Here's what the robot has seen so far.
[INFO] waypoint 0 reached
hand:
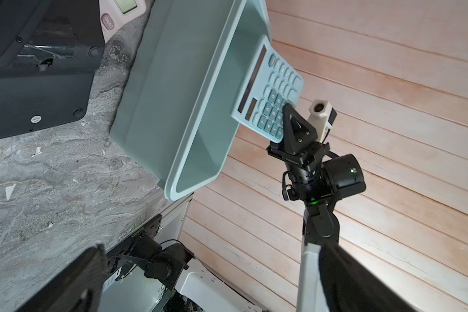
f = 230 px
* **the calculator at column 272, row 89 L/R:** right
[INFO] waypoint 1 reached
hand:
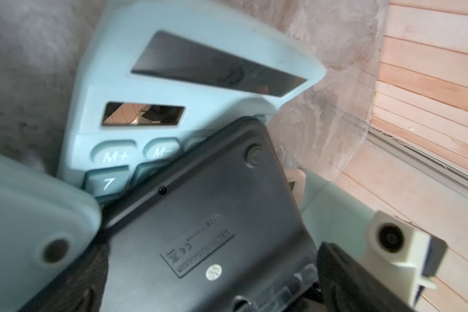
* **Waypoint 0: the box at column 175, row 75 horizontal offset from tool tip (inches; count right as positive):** -2
